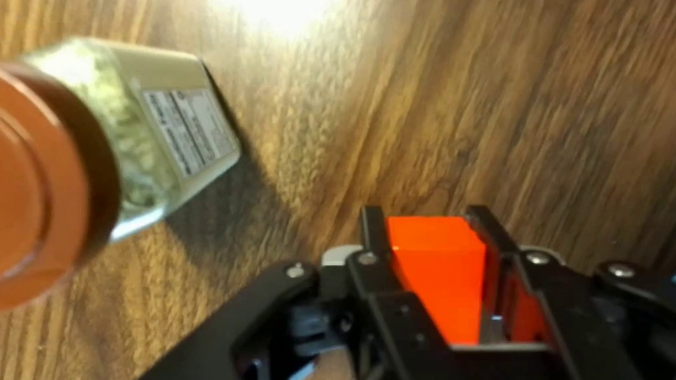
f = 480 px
**Question:** Quick one: depth of the spot at pixel (150, 36)?
Options: 0.59 meters | 0.32 meters | 0.17 meters | 1.08 meters
**Answer:** 0.17 meters

**Question:** What's farther from the viewpoint: the spot at pixel (13, 371) or the spot at pixel (563, 91)?
Options: the spot at pixel (563, 91) | the spot at pixel (13, 371)
**Answer:** the spot at pixel (13, 371)

**Question:** Which has more distance from the camera: the spot at pixel (496, 304) or the spot at pixel (149, 320)?
Options: the spot at pixel (496, 304) | the spot at pixel (149, 320)
**Answer:** the spot at pixel (149, 320)

**Question:** Estimate how far from the lens the spot at pixel (164, 22) is.
Options: 0.09 meters | 0.05 meters | 0.17 meters
**Answer:** 0.17 meters

**Question:** Need depth of the spot at pixel (423, 274) from the camera.
Options: 0.09 meters | 0.23 meters | 0.14 meters
**Answer:** 0.14 meters

**Question:** I need the actual distance from the spot at pixel (496, 304) to the spot at pixel (423, 274), not the on-screen one. I need it in m. No need to be exact.
**Answer:** 0.02 meters.

**Question:** how far away is the spot at pixel (150, 36) from the spot at pixel (563, 91)
Options: 0.22 meters | 0.15 meters | 0.32 meters
**Answer:** 0.15 meters

